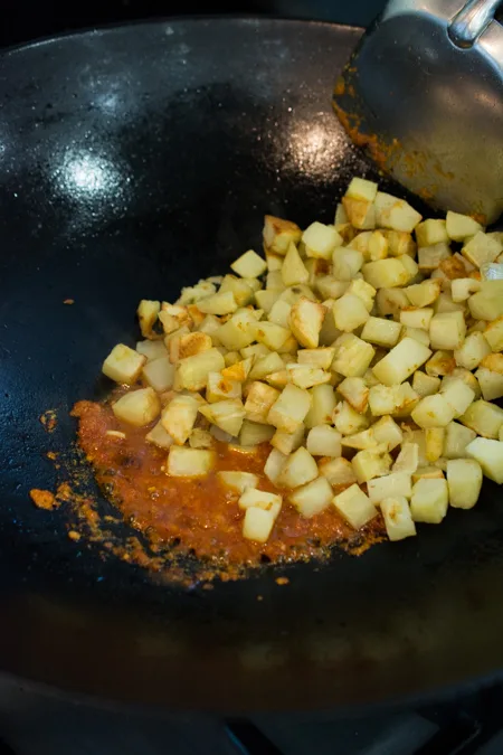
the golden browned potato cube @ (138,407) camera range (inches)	15.3
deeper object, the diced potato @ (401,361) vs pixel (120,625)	diced potato @ (401,361)
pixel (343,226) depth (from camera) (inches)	16.9
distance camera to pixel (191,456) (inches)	14.8
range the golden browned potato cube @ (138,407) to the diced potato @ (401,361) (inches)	3.5
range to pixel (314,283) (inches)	16.6
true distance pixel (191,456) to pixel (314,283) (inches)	3.4
